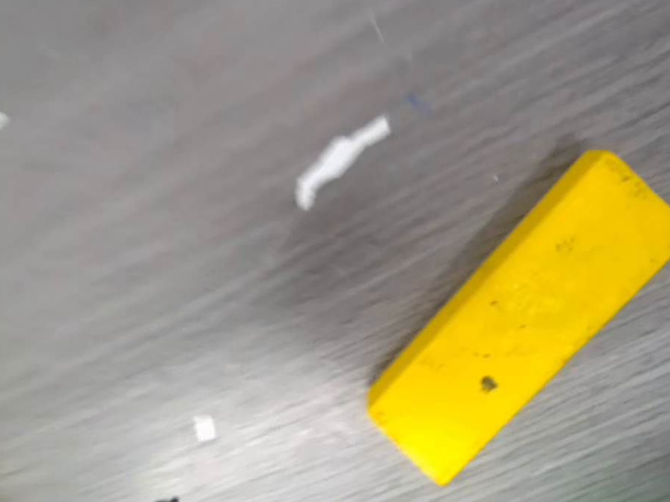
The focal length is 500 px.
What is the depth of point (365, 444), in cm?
15.1
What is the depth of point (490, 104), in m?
0.13
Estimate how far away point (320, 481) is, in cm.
15.4
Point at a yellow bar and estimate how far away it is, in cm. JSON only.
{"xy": [600, 234], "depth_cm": 11.7}
